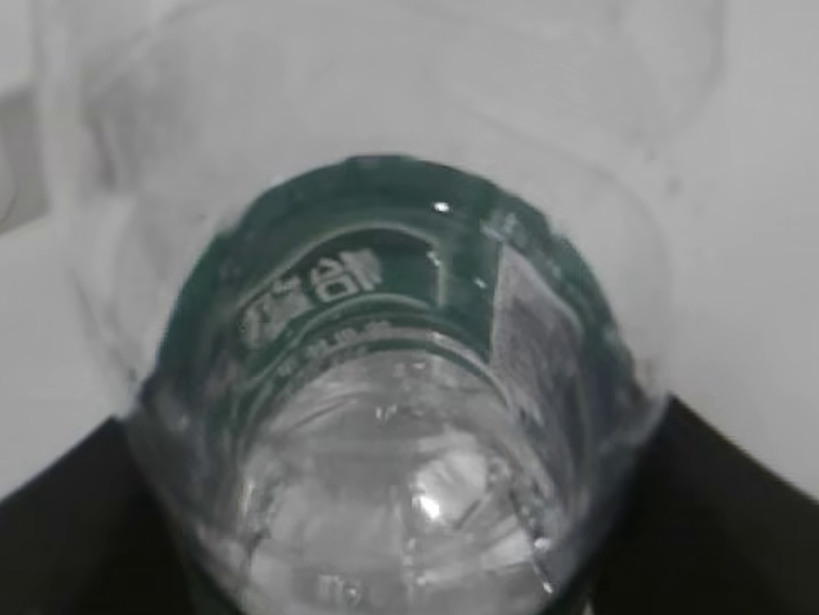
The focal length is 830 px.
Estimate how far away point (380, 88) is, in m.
0.297
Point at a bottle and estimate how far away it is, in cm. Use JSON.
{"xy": [370, 81], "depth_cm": 30.1}
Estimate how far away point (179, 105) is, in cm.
29.4
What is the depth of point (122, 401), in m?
0.200
